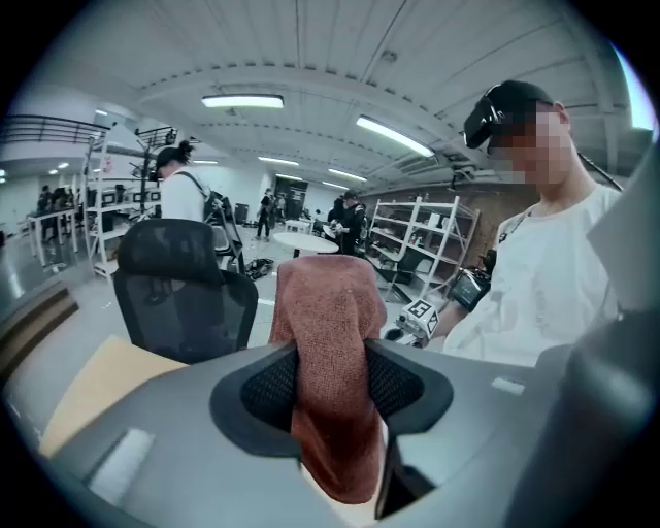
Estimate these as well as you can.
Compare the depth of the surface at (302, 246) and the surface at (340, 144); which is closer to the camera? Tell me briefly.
The surface at (302, 246) is closer.
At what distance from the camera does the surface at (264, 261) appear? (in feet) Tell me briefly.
The depth is 8.9 feet.
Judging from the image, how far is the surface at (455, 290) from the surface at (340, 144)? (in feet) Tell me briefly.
Around 13.1 feet.
